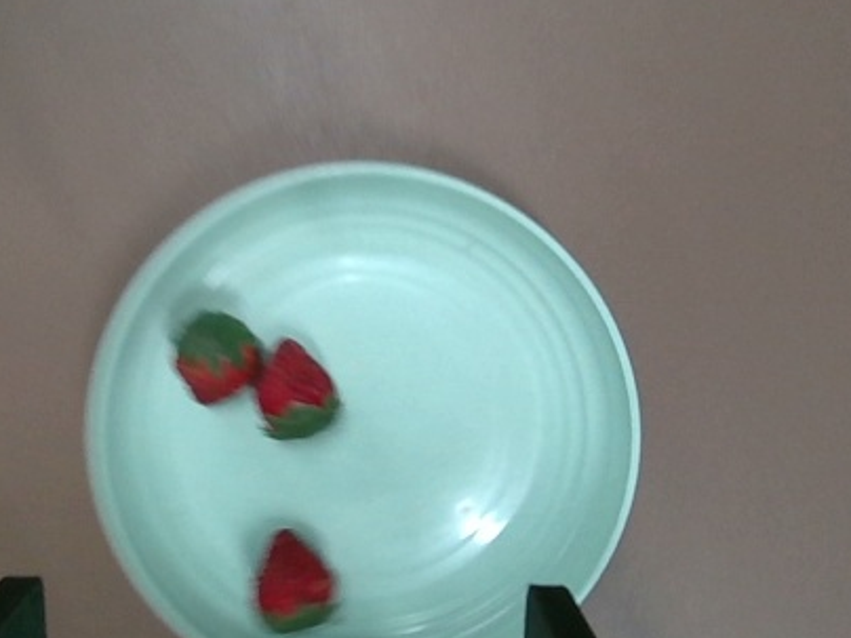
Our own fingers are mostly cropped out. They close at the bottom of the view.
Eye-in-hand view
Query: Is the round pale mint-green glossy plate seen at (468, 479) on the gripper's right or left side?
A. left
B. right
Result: B. right
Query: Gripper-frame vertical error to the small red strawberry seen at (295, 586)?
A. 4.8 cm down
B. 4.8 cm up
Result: A. 4.8 cm down
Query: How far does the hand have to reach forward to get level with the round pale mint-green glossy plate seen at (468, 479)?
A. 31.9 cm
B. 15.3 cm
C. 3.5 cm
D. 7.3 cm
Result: B. 15.3 cm
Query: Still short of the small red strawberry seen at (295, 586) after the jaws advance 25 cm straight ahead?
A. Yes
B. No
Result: B. No
